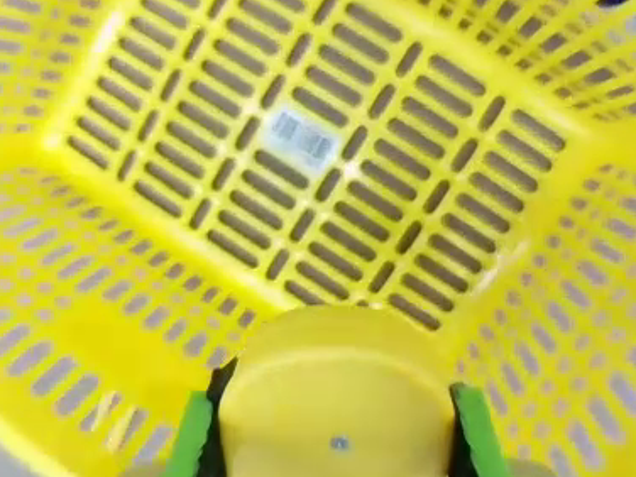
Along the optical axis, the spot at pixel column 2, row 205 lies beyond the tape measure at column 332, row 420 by 16.5 cm.
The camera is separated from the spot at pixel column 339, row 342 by 12.3 cm.
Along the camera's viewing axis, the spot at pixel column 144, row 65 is 33.9 cm out.
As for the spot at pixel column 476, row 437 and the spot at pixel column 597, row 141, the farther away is the spot at pixel column 597, row 141.
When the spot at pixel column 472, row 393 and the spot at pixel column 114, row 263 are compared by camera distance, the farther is the spot at pixel column 114, row 263.
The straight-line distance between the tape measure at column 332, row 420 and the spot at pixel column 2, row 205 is 24.2 cm.
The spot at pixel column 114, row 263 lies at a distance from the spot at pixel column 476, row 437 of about 23.7 cm.
